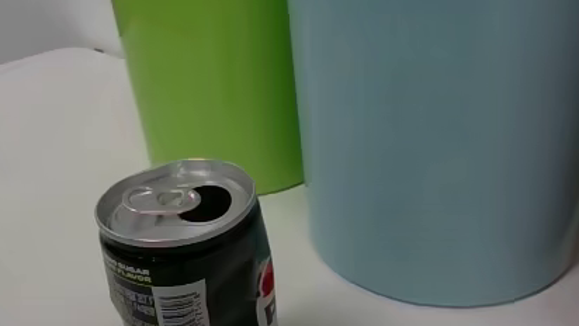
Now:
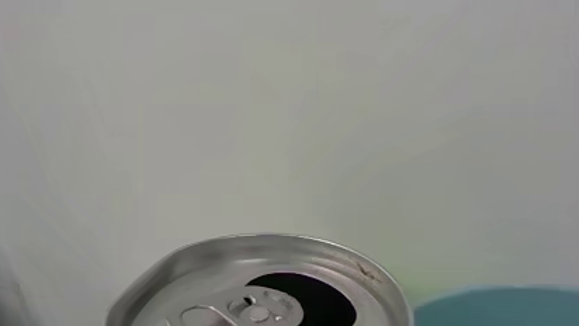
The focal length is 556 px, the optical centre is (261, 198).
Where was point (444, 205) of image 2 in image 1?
out of view
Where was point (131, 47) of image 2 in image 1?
out of view
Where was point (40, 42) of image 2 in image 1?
out of view
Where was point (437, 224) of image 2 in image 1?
out of view
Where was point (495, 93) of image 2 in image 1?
out of view
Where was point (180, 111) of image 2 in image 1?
out of view
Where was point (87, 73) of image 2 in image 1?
out of view
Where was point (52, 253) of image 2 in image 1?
out of view
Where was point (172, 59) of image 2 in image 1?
out of view
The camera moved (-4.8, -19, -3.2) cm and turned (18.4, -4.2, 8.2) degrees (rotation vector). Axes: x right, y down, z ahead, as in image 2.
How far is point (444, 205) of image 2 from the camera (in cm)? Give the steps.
Match in image 1: out of view, so can't triangulate
Estimated depth ≈ 39.9 cm
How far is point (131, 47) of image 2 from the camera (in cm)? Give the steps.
Match in image 1: out of view, so can't triangulate
Estimated depth ≈ 63.4 cm
